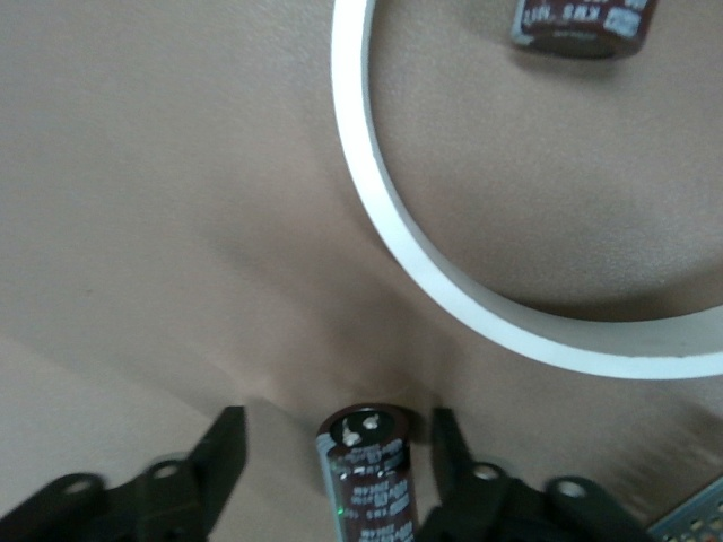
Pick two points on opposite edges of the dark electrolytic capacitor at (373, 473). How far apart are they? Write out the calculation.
Actual size ≈ 2.7 cm
Endpoints: (326, 478), (410, 470)
Size in pixels = √((410 − 326)² + (478 − 470)²) = 84 px
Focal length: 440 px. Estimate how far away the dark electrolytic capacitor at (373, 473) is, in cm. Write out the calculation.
Depth = focal length × actual size ÷ size in pixels = 440 × 2.7 ÷ 84 = 14.1 cm
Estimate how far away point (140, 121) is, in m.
0.137
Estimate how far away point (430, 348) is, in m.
0.147
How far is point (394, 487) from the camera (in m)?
0.137
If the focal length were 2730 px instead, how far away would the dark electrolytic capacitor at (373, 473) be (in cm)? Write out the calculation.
Depth = focal length × actual size ÷ size in pixels = 2730 × 2.7 ÷ 84 = 87.8 cm
